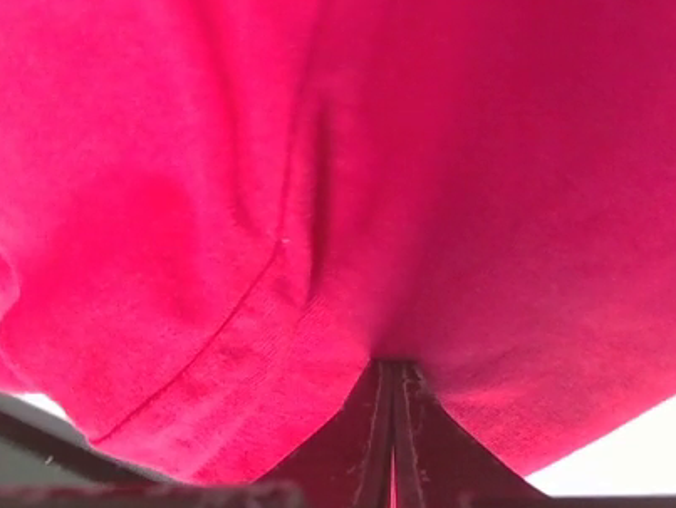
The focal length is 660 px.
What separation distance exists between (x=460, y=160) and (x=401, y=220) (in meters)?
0.02

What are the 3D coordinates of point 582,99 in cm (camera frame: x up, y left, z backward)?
(2.5, -4.0, -10.4)

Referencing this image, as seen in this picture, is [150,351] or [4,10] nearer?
[4,10]

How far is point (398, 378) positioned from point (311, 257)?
1.21 inches

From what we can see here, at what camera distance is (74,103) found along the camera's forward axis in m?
0.13

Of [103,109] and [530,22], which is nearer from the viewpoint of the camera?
[530,22]

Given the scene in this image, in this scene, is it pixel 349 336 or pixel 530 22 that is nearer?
pixel 530 22

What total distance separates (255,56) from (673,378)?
105mm

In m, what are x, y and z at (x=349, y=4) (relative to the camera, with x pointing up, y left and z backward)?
(0.040, -0.002, -0.106)

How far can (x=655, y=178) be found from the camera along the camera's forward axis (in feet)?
0.35

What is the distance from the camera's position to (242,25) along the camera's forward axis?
0.369 feet

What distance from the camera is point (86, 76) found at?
0.13 metres

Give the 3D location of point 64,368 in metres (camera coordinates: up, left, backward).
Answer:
(-0.029, 0.068, -0.167)

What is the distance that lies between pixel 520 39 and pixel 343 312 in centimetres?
6.6

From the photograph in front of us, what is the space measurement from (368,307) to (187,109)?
2.06 inches

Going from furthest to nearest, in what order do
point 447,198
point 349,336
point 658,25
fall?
point 349,336, point 447,198, point 658,25

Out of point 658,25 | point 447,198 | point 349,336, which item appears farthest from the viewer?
point 349,336

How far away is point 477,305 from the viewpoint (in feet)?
0.42

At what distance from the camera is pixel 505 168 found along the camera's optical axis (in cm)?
11.4

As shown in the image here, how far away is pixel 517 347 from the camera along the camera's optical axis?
131 millimetres

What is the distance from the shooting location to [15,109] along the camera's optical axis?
137 millimetres

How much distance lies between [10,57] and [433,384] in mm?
108

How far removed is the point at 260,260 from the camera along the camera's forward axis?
13.8 cm
